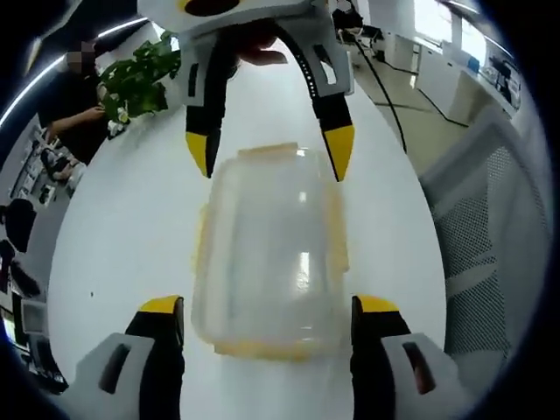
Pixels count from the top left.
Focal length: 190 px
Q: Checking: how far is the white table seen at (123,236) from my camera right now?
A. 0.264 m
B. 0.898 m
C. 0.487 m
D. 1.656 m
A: A.
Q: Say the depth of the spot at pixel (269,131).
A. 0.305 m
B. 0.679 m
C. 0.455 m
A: A.
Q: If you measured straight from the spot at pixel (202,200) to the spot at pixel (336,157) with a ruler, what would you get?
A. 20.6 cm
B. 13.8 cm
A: A.
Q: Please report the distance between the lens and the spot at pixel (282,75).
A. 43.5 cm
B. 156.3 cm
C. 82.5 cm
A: A.
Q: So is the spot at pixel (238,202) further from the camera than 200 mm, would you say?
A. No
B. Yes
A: B.
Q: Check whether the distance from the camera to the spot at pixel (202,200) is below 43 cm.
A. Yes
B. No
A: A.
